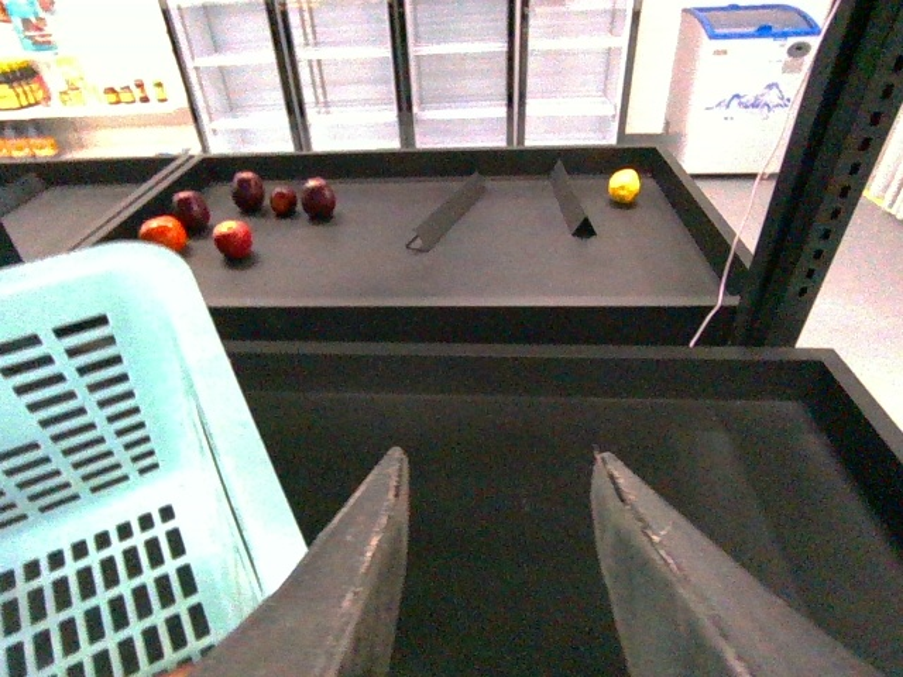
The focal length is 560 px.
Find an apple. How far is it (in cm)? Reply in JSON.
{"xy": [233, 239], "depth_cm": 109.3}
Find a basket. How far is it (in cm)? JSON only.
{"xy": [148, 529], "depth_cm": 37.0}
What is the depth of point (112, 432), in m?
0.35
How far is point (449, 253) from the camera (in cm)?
109.9
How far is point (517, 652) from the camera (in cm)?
48.8
